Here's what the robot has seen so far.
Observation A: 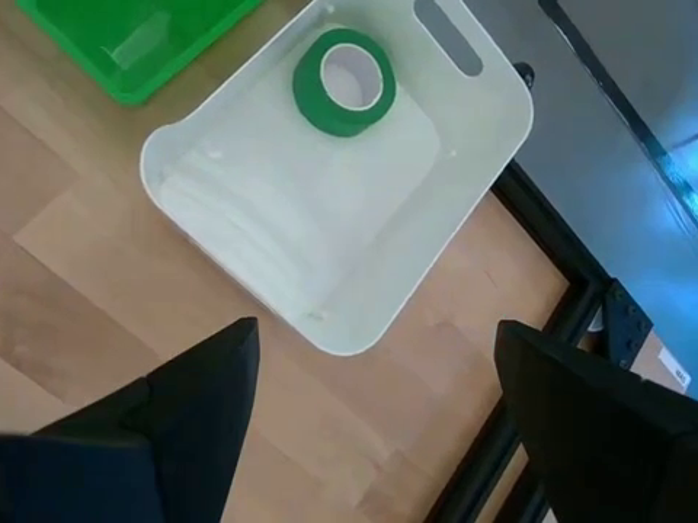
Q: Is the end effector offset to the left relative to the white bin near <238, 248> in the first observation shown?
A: Nope
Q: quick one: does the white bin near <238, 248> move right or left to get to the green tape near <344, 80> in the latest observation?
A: Right
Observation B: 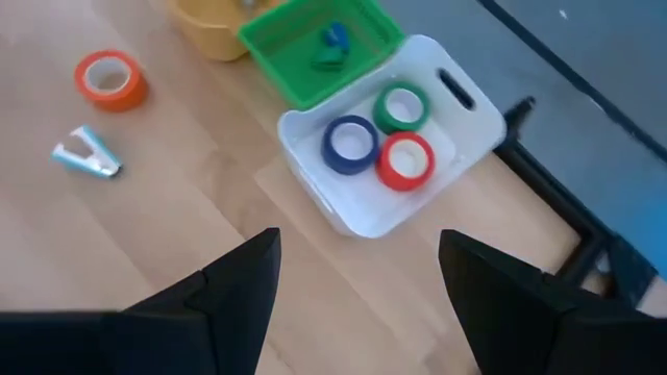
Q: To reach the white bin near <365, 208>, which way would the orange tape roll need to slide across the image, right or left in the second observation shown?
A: Right
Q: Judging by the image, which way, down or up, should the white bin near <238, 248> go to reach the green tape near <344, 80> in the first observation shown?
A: Up
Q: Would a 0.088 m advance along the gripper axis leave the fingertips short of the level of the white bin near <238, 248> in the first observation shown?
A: Yep
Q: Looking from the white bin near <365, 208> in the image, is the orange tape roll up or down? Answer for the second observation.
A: Up
